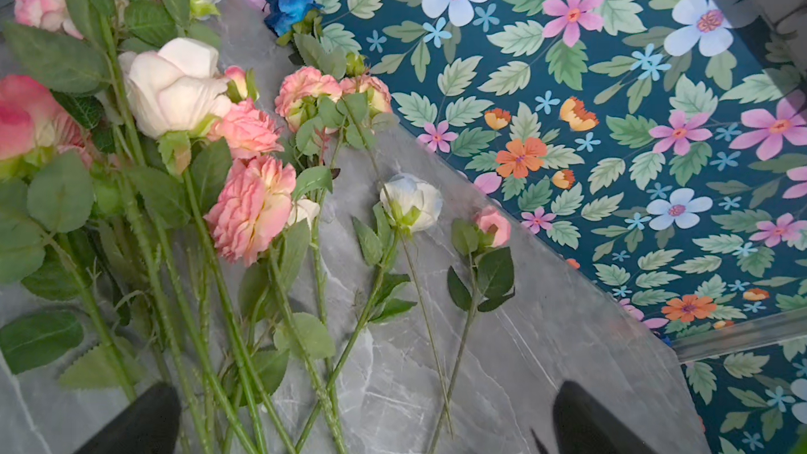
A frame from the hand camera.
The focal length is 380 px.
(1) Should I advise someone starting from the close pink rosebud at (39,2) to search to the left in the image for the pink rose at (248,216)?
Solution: No
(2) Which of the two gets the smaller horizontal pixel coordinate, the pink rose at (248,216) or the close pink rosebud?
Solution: The close pink rosebud
